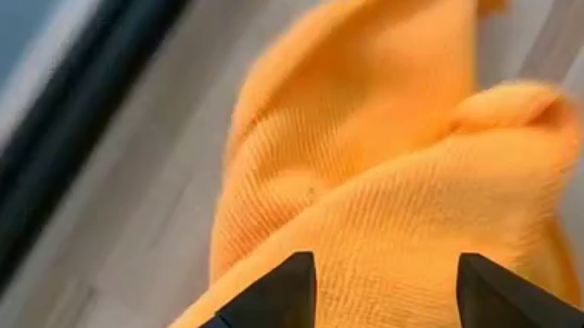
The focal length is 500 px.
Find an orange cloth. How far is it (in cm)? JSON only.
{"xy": [396, 171], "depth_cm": 14.1}
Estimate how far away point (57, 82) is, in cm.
17.4
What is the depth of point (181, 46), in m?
0.190
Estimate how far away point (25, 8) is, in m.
0.184
